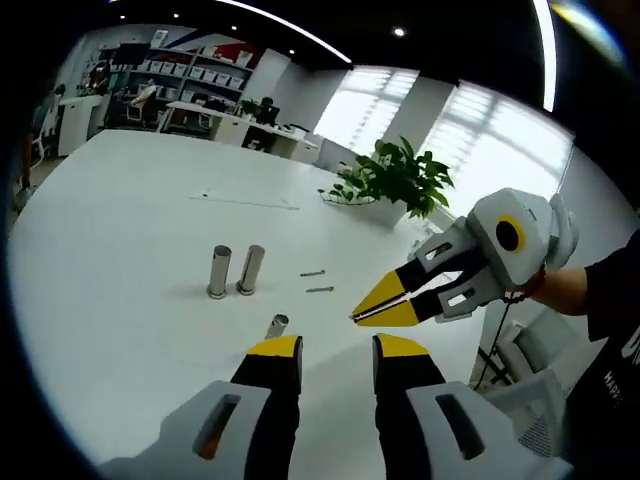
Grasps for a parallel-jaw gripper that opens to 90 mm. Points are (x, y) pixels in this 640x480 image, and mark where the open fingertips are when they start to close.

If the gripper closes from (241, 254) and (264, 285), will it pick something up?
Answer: Yes

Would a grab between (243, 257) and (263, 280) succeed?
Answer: Yes

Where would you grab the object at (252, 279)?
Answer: [[235, 263], [266, 274]]

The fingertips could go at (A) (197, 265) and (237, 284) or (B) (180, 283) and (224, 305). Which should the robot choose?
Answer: A

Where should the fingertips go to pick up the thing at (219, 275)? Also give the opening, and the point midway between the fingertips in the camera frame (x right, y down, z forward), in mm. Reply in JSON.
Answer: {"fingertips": [[201, 268], [236, 276]], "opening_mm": 41, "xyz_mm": [-126, 32, 209]}

